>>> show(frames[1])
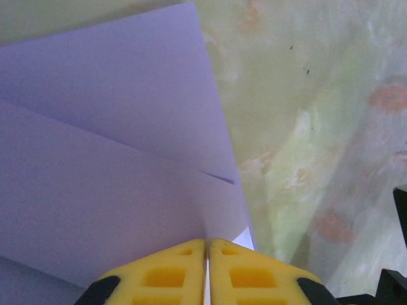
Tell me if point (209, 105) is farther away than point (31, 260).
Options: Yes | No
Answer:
Yes
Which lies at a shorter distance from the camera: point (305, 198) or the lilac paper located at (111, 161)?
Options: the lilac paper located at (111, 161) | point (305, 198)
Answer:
the lilac paper located at (111, 161)
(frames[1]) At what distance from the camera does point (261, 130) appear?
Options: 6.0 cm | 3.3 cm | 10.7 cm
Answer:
10.7 cm
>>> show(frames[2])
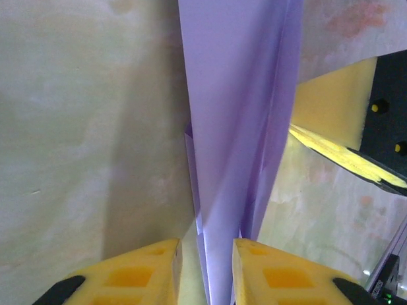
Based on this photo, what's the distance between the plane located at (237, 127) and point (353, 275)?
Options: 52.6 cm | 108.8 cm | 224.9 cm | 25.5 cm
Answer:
25.5 cm
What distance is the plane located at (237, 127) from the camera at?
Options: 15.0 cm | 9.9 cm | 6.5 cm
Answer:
9.9 cm
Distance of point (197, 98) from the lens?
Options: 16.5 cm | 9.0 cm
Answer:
9.0 cm
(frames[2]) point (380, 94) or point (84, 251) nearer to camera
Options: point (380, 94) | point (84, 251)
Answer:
point (84, 251)
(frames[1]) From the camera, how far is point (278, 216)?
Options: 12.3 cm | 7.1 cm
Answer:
12.3 cm
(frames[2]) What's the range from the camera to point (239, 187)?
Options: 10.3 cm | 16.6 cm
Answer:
10.3 cm
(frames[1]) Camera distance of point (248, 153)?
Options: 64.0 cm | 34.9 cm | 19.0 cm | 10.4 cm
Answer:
10.4 cm
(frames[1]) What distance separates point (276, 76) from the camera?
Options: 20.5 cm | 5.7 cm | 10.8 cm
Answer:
10.8 cm
